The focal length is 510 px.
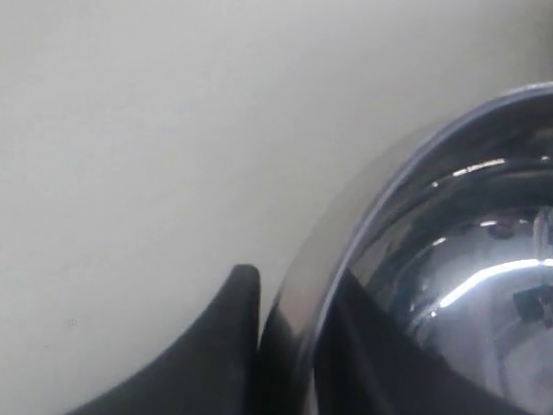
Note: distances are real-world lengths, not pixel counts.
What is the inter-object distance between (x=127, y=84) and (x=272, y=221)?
0.232ft

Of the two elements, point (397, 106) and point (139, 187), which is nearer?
point (139, 187)

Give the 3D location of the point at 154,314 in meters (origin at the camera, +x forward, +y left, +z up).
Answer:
(0.165, 0.038, -0.034)

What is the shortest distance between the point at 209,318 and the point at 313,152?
105 millimetres

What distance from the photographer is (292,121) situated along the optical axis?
0.19 m

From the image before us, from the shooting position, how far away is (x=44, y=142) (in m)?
0.17

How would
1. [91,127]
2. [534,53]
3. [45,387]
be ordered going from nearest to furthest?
[45,387], [91,127], [534,53]

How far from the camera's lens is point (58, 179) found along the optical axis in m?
0.17

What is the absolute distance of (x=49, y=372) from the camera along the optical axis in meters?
0.16

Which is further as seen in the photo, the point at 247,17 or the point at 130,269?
the point at 247,17

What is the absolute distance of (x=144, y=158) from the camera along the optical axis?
0.18 metres

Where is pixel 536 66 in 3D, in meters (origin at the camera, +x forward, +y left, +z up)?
(0.212, -0.108, 0.059)

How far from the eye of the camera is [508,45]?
0.697ft

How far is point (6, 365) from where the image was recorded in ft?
0.51

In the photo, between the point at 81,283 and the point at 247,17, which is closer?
the point at 81,283

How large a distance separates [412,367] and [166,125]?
0.13 m

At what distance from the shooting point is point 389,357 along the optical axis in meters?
0.08

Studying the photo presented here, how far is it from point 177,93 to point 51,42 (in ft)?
0.15

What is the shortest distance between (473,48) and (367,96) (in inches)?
2.10

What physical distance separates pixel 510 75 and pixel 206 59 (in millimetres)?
123

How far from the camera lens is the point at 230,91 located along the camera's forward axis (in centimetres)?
18.9

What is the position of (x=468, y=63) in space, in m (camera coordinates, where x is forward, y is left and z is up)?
(0.207, -0.078, 0.059)

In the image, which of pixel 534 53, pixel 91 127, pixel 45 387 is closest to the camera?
pixel 45 387
